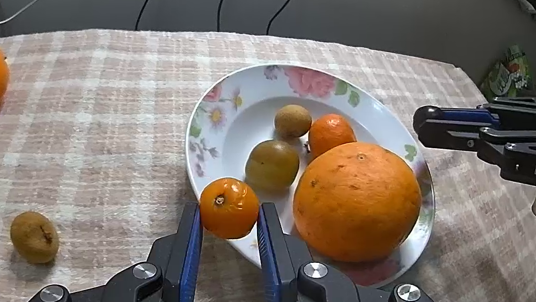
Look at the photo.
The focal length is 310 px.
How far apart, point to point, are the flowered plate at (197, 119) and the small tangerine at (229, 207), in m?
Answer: ~0.090m
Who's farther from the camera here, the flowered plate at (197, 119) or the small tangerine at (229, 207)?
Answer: the flowered plate
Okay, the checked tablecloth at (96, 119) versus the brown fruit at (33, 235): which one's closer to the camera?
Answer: the brown fruit
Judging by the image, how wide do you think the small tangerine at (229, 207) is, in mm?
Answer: ~22mm
